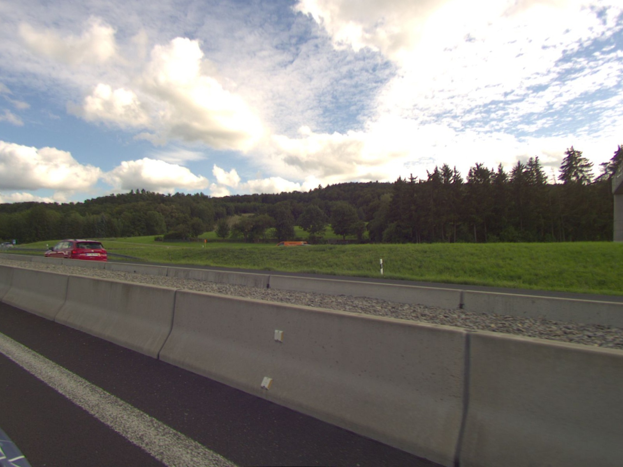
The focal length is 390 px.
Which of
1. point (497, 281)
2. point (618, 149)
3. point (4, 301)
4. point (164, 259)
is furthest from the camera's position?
point (618, 149)

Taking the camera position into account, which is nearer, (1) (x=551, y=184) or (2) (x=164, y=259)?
(2) (x=164, y=259)

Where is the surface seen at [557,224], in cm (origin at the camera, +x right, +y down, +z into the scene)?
(4427, -150, 7241)

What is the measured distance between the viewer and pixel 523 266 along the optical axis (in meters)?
20.6

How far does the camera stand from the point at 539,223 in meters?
72.0

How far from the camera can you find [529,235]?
241 ft

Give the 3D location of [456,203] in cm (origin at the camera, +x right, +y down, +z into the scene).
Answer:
(2702, -543, 7423)

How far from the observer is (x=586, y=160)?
74.8 metres

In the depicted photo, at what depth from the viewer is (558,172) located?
3096 inches

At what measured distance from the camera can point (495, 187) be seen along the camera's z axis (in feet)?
254

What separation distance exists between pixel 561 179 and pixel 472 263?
67.9 metres

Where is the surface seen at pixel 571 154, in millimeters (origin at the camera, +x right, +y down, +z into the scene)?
(49030, -14528, 75838)

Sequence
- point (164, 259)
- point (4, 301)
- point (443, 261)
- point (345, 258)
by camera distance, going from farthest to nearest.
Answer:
1. point (164, 259)
2. point (345, 258)
3. point (443, 261)
4. point (4, 301)

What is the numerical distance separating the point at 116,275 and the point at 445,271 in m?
17.9

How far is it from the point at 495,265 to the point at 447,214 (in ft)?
185

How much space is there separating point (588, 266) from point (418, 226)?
57.6 metres

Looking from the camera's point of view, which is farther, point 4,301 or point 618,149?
point 618,149

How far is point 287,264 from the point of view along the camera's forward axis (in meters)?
29.5

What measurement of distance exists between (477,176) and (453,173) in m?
4.96

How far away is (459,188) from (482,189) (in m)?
3.90

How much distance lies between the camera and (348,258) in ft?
92.6

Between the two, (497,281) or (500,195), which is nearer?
(497,281)

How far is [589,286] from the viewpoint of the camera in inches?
671
